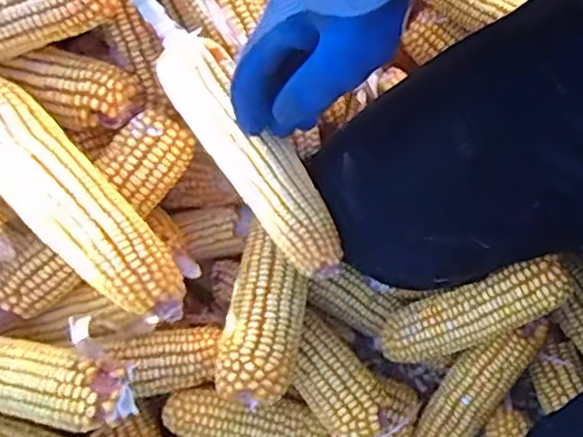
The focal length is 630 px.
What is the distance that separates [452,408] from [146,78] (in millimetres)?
373

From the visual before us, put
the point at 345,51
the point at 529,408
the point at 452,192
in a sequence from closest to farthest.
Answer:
the point at 345,51 → the point at 452,192 → the point at 529,408

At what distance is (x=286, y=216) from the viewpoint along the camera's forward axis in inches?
18.03

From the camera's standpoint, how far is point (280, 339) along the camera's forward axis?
1.561ft

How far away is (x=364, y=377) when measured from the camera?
51.0 cm

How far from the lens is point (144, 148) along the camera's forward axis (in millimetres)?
496

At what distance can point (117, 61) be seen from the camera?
52.2cm

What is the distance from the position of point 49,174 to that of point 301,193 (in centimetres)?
16.5

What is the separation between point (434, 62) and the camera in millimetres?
478

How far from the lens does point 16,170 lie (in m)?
0.447

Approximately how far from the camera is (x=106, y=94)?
49.6 cm

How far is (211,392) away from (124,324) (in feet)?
0.280

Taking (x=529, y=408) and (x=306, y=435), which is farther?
(x=529, y=408)

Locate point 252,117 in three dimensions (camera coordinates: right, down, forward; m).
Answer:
(-0.025, -0.069, 0.439)

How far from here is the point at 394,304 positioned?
0.554 metres

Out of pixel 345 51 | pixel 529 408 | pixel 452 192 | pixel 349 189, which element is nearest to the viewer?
pixel 345 51

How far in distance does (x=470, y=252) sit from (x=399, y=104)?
127mm

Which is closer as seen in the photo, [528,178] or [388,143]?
[528,178]

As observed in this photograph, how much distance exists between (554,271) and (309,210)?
0.632 ft

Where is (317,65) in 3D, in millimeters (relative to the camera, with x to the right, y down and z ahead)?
(17, -94, 388)

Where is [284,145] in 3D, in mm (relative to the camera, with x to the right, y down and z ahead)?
(-3, -53, 464)

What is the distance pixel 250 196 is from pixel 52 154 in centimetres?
13.0
